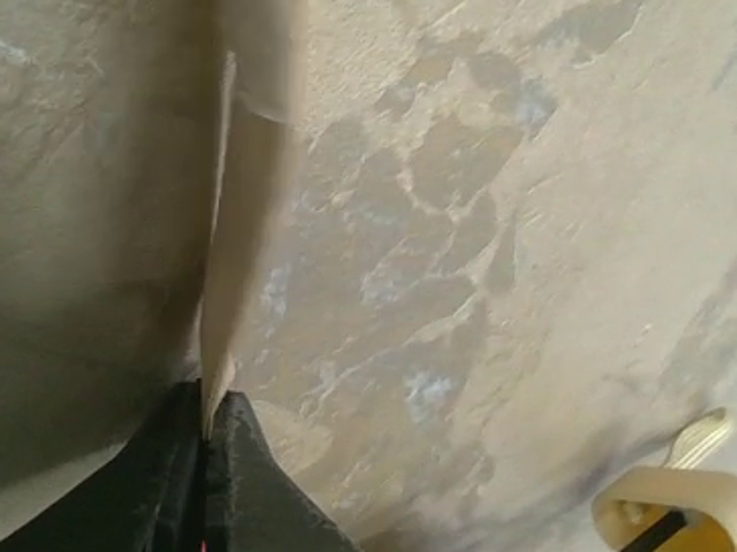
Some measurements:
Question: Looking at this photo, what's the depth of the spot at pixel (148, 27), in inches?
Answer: Roughly 4.1 in.

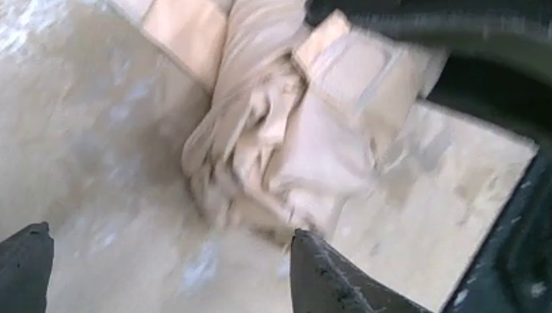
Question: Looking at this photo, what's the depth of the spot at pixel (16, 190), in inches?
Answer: Roughly 6.5 in.

